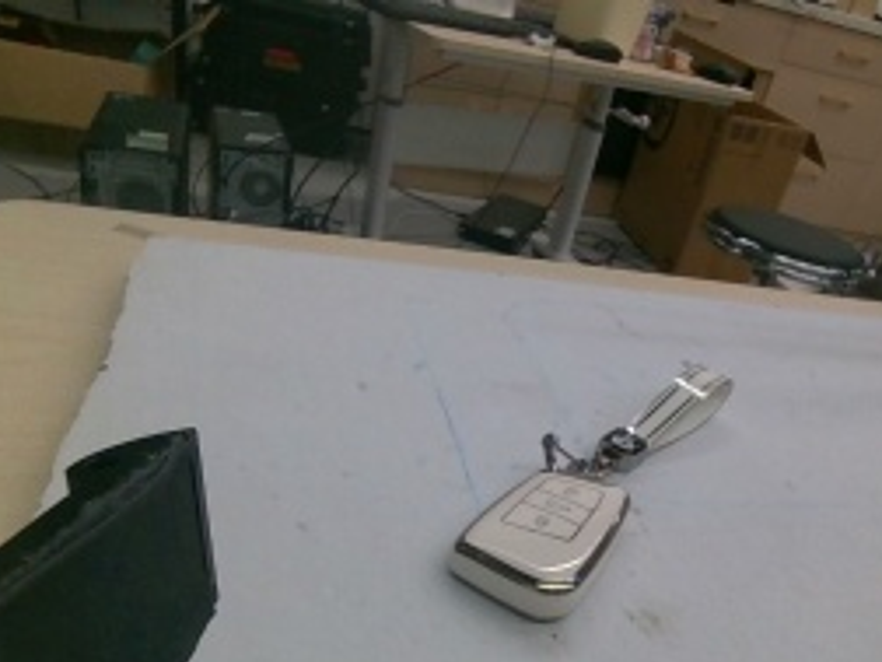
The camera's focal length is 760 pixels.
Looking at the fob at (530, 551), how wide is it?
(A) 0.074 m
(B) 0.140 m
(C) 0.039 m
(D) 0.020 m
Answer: (C) 0.039 m
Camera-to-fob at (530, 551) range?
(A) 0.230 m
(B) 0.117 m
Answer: (A) 0.230 m
